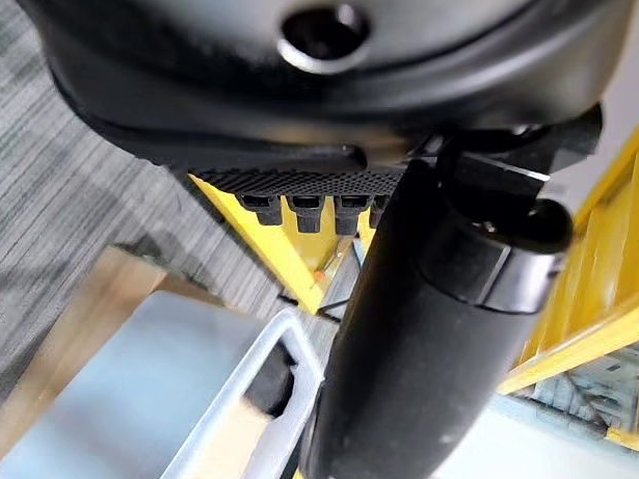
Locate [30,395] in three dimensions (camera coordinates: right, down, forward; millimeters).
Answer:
(-514, 278, 566)

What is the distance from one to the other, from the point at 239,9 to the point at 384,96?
2.4cm

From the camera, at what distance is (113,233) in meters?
0.712

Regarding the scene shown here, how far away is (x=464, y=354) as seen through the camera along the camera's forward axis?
2.62 inches

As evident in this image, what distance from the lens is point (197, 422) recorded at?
41.1 centimetres

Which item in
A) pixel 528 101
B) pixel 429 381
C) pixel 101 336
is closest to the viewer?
pixel 528 101

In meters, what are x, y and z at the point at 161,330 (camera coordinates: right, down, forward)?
(-0.261, 0.152, 0.528)

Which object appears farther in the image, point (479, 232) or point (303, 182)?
point (303, 182)

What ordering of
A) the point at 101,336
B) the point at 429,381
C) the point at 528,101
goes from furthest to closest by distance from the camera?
the point at 101,336 > the point at 429,381 > the point at 528,101

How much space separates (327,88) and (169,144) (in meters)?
0.033

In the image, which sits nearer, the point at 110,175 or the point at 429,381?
the point at 429,381

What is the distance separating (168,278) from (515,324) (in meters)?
0.633

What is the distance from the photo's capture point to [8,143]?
1.825 ft

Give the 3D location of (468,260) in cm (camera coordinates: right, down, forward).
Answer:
(2.9, 0.4, 5.9)

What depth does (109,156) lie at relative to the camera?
678 mm

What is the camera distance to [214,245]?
96.3cm

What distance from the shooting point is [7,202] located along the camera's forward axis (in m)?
0.569

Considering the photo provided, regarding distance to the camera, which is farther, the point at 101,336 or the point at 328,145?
the point at 101,336

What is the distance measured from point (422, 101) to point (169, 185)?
2.750ft

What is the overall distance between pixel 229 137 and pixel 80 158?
0.742m

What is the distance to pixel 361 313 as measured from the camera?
0.256 ft

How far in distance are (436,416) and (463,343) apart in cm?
2.3

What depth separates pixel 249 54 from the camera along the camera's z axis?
5.0cm
